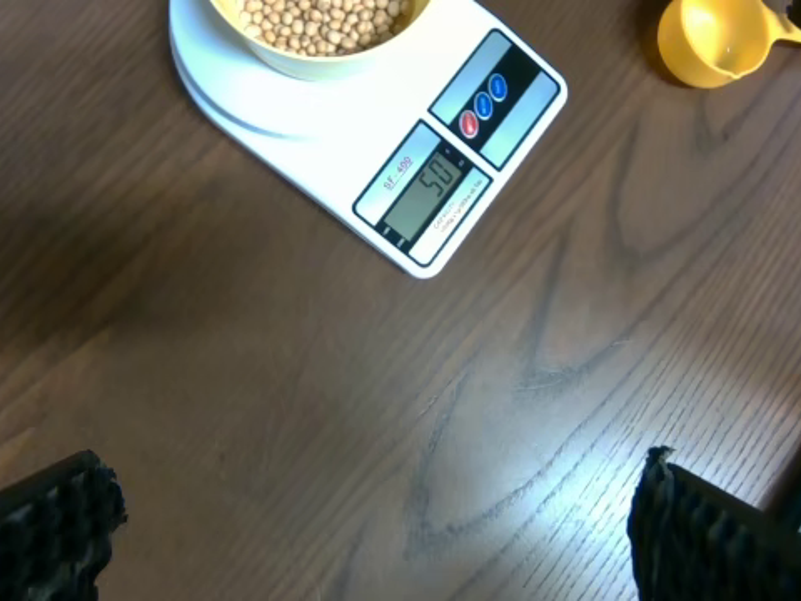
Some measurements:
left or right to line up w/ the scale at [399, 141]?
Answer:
right
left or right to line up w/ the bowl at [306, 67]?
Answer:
left
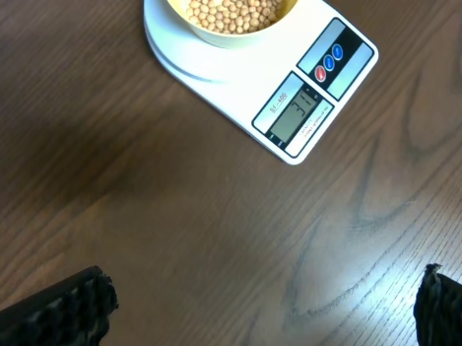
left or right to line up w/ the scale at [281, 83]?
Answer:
right
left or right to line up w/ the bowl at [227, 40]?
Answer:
left
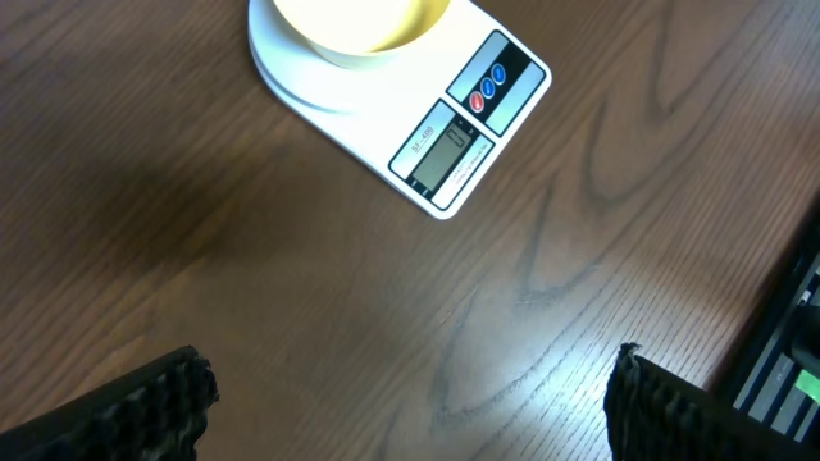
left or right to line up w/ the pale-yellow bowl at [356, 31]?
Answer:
left
